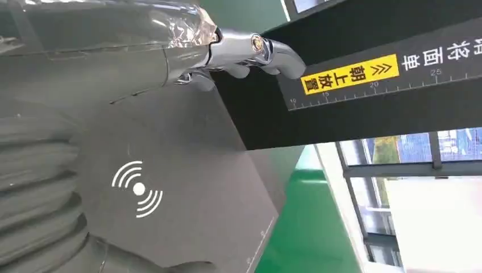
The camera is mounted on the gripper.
> Next: overall length of the yellow label. I need it in centimetres. Return JSON.
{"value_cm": 8.1}
> Is the yellow label small enough across to fit a 0.7 centimeters opening? Return JSON.
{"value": false}
> How far from the camera would you say the white wireless symbol is (centimetres)? Return JSON.
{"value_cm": 20.6}
> What is the Euclidean distance between the white wireless symbol located at (131, 169) and the yellow label located at (375, 69) (centimetres)? Return JSON.
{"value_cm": 22.2}
